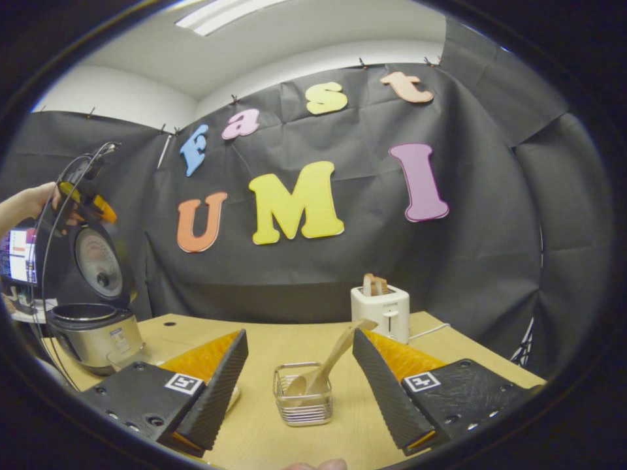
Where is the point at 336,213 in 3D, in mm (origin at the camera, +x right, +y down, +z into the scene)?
(77, -86, 722)

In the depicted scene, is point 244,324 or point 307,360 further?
point 244,324

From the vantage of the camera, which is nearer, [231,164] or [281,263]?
[281,263]

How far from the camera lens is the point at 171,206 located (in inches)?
40.12

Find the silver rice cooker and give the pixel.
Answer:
[93, 331]

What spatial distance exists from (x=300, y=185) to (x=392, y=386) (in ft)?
2.538

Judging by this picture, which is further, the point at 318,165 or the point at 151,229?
the point at 151,229

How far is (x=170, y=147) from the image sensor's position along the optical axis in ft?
3.833

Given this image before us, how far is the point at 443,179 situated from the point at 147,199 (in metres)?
1.533

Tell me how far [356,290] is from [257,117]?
3.419ft

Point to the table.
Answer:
[266,431]

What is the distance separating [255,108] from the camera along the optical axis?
0.986m

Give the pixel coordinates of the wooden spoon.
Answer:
[334, 358]

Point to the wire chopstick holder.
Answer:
(304, 398)

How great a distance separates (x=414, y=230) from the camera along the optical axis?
2.099 ft

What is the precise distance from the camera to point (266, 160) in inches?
34.17

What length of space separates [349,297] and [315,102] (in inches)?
38.61

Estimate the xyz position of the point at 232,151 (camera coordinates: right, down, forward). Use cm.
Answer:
(-39.5, -48.7, 95.3)

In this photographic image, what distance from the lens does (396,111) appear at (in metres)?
0.704

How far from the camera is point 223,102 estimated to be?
1.865m

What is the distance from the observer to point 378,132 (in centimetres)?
72.0

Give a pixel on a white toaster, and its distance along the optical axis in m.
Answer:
(380,310), 0.446 m
